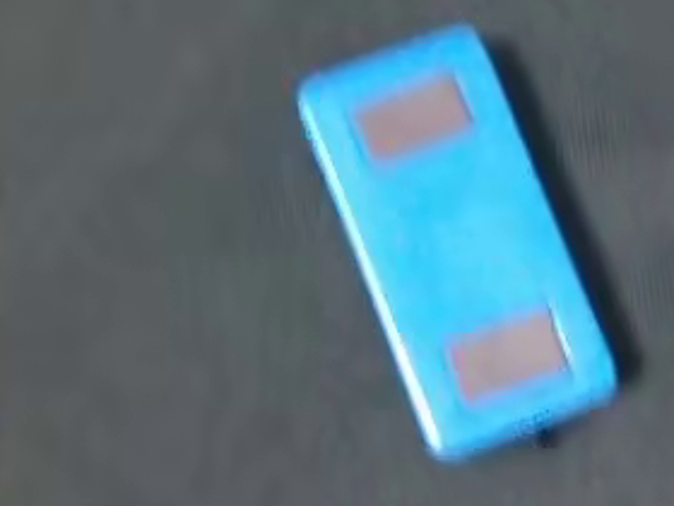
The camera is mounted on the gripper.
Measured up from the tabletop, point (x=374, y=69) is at 0.7 inches.
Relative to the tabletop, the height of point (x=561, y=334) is 0.6 inches.
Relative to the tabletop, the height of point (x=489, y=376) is 0.7 inches.
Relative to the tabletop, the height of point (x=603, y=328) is 0.0 inches.
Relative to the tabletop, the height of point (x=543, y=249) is 0.6 inches.
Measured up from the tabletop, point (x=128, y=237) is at 0.0 inches.
